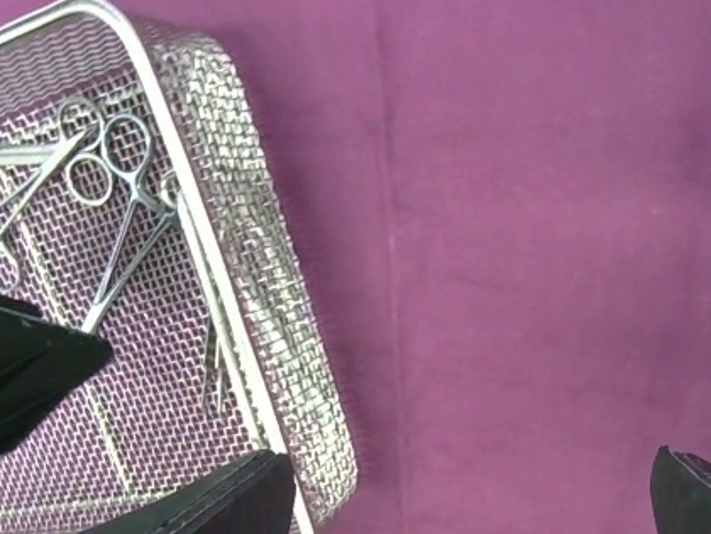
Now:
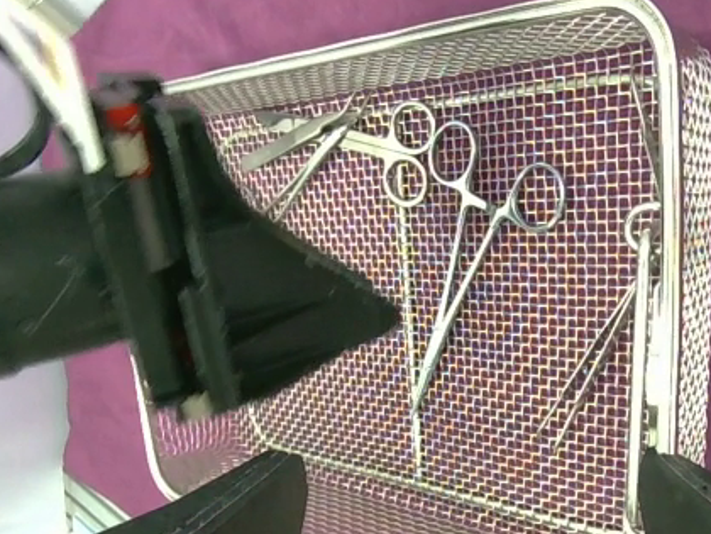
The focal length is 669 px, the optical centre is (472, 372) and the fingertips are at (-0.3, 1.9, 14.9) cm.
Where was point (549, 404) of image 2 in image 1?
[206, 375]
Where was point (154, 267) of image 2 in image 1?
out of view
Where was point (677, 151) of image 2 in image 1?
[174, 125]
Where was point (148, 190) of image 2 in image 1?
out of view
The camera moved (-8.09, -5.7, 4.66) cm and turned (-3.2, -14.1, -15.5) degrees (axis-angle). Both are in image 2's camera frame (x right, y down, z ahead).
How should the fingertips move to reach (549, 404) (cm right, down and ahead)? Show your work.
Same point in image 1: (206, 375)
Lens distortion: small
Without the rotation = (206, 375) rotated by (3.2, 14.1, 15.5) degrees = (394, 293)
Parallax in x = 394 - 549 = -155 px
Pixels from centre = 394 - 472 = -78 px
Depth = (focal length · move right - pixels from centre · move ahead) / parallax = (669 · (-8.09) - (-78) · 4.66) / (-155) = (-5412.21 - (-363.48)) / (-155) = -5048.73 / (-155) = 32.6 cm
Right of the camera = (x - centre x) · depth / focal length = (549 - 472) · 32.6 / 669 = 3.8 cm
Down from the camera = (y - centre y) · depth / focal length = (404 - 372) · 32.6 / 669 = 1.6 cm
From the fingertips = (right, down, depth) - fingertips = (3.8, 1.6, 32.6) - (-0.3, 1.9, 14.9) = (4.1, -0.3, 17.7) cm
If I closed now, would that point be between the fingertips? no
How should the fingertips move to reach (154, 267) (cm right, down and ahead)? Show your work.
Same point in image 1: out of view, so can't triangulate
Depth by eye ≈ 19.4 cm
Right of the camera = (x - centre x) · depth / focal length = (154 - 472) · 19.4 / 669 = -9.2 cm
Down from the camera = (y - centre y) · depth / focal length = (267 - 372) · 19.4 / 669 = -3.0 cm
From the fingertips = (right, down, depth) - fingertips = (-9.2, -3.0, 19.4) - (-0.3, 1.9, 14.9) = (-8.9, -4.9, 4.5) cm
If I closed now, would that point be between the fingertips? no
